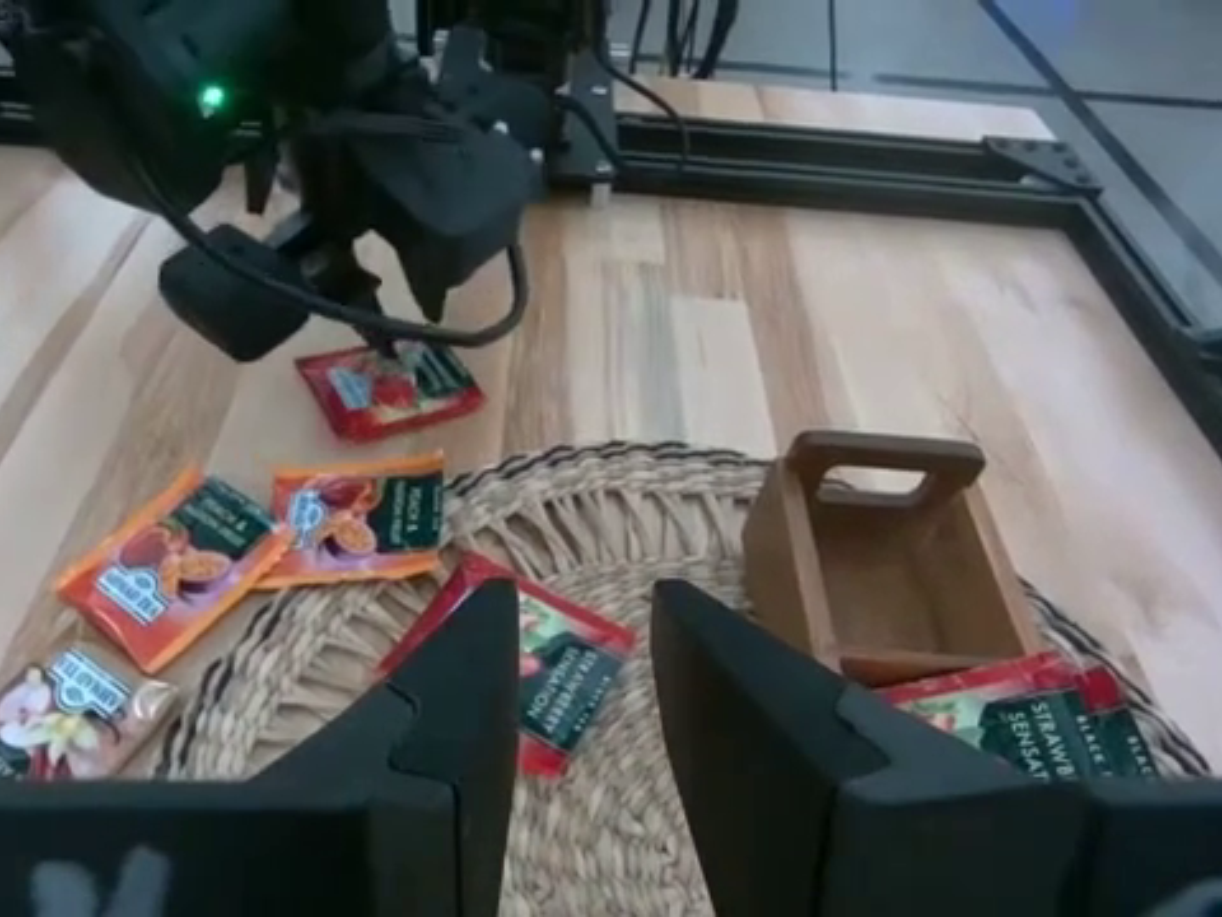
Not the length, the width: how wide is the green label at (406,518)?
3.0 cm

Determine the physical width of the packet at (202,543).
7.5 cm

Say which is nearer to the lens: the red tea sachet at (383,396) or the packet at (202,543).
the packet

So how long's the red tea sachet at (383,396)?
7.3 cm

